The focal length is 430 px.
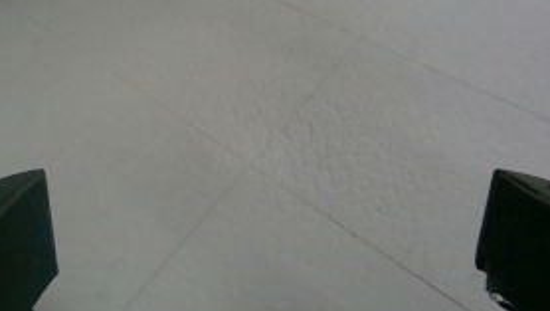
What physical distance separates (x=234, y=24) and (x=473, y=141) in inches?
5.37

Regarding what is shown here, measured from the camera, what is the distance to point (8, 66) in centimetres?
24.1

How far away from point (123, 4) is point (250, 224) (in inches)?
6.53

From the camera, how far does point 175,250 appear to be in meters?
0.18

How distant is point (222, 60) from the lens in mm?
231

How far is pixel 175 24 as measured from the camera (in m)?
0.25

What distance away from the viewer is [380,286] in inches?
6.76

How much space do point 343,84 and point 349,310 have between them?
0.351ft

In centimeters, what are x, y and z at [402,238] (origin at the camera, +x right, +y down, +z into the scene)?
(5.1, 3.4, 18.0)

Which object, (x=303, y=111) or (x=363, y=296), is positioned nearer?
(x=363, y=296)

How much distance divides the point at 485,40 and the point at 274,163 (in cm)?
12.3

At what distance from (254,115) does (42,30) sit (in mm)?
152

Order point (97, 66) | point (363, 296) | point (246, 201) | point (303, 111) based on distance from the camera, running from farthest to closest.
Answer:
point (97, 66)
point (303, 111)
point (246, 201)
point (363, 296)

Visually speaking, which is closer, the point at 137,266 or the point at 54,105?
the point at 137,266

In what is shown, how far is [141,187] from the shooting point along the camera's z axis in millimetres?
198

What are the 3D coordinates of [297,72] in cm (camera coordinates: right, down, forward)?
(1.1, -4.3, 22.4)

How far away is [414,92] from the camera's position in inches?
8.41

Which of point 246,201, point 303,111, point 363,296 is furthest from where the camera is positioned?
point 303,111

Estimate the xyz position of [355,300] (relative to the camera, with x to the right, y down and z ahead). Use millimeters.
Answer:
(30, 56, 170)

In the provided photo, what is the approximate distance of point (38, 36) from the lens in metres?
0.25

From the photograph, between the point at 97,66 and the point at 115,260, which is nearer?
the point at 115,260

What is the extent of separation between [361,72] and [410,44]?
1.20 inches

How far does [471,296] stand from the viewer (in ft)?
0.55
